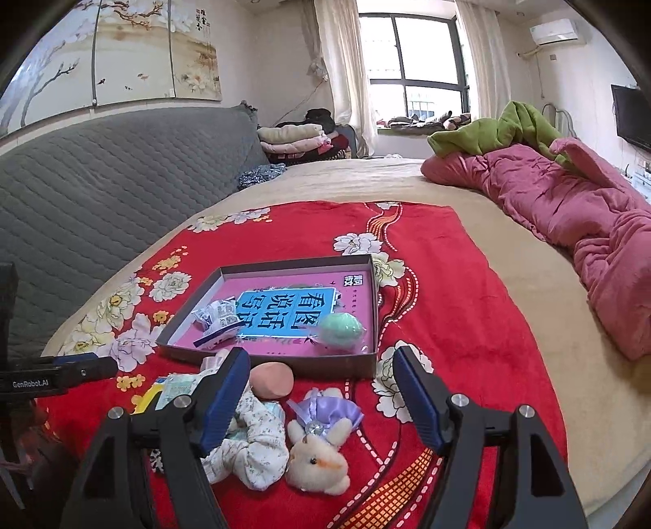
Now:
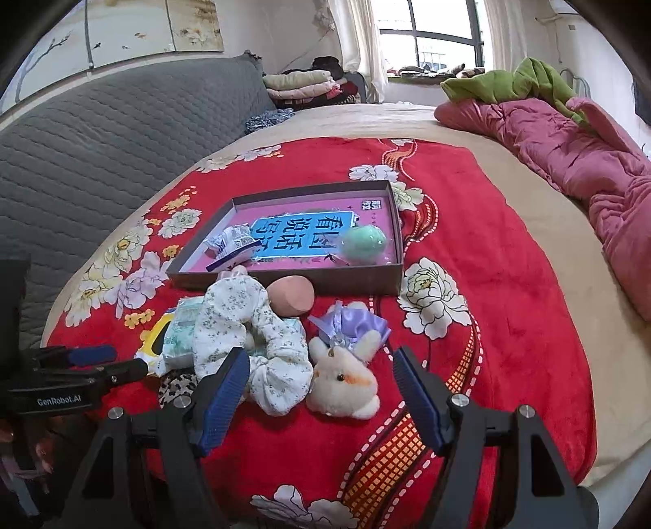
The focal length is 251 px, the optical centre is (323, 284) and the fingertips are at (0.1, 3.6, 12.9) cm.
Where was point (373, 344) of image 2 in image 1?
[344, 432]
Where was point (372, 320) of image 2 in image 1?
[345, 407]
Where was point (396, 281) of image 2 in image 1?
[370, 368]
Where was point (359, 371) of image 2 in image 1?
[330, 456]
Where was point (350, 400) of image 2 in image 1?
[322, 480]
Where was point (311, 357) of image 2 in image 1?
[289, 439]
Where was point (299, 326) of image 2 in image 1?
[278, 410]
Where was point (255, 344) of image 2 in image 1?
[238, 426]
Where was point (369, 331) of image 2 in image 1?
[341, 419]
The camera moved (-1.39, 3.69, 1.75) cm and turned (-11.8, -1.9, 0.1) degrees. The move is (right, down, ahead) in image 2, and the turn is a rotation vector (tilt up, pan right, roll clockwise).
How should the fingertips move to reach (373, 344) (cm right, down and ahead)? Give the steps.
Match in image 1: (344, 432)
Lens distortion: too large to triangulate
Depth ≈ 18.7 cm
Right of the camera ≈ 3.9 cm
Down from the camera ≈ 4.6 cm
Offset = (right, down, depth) − fingertips = (3.9, 4.6, 18.7) − (0.1, 3.6, 12.9) = (3.8, 1.0, 5.8) cm
If I closed now, would that point be between the fingertips? no
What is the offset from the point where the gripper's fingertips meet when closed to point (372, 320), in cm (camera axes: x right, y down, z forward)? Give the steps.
Match in image 1: (345, 407)
Lens distortion: too large to triangulate
Depth ≈ 20.9 cm
Right of the camera = (x − centre x) × depth ÷ focal length = (372 − 323) × 20.9 ÷ 251 = 4.1 cm
Down from the camera = (y − centre y) × depth ÷ focal length = (320 − 284) × 20.9 ÷ 251 = 3.0 cm
Offset = (right, down, depth) − fingertips = (4.1, 3.0, 20.9) − (0.1, 3.6, 12.9) = (4.0, -0.6, 8.0) cm
If I closed now, would that point be between the fingertips? no
